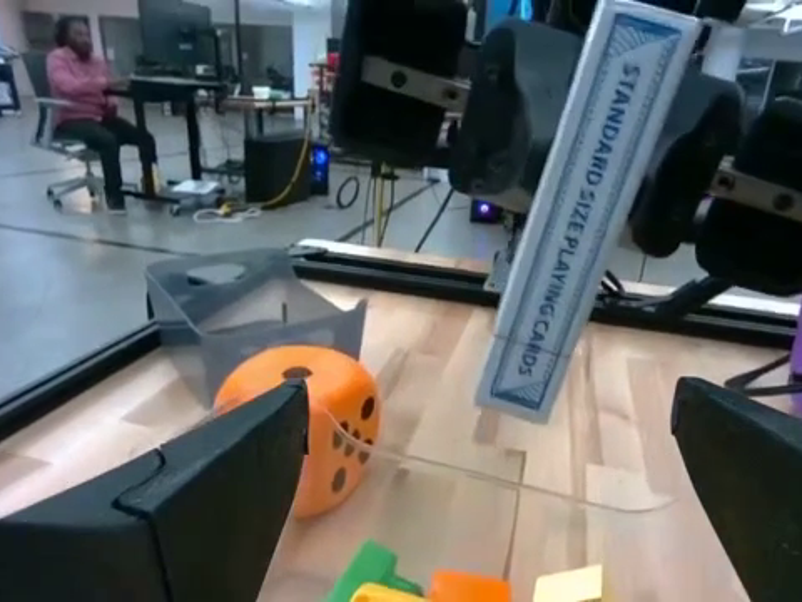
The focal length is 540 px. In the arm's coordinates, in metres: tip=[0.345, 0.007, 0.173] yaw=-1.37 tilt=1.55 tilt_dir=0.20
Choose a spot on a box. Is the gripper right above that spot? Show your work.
Box: at (572, 209)
Going straight down, the gripper lands: below the image
Offset right in the image ≈ 0.014 m
Offset up in the image ≈ 0.019 m
Image right, in the arm's axes = (cos(yaw), sin(yaw)) = (cos(-1.37), sin(-1.37)) = (0.199, -0.980)
Image up, in the arm's axes = (-sin(yaw), cos(yaw)) = (0.980, 0.199)
Move = offset right × image right + offset up × image up = 0.014 × (0.199, -0.980) + 0.019 × (0.980, 0.199) = (0.021, -0.010) m
Goal = tip + move = (0.345, 0.007) + (0.021, -0.010) = (0.366, -0.003) m
Distance to move = √(0.021² + (-0.010)²) = 0.023 m
Lined up (within 0.02 m)? 0.023 ≥ 0.02, so no
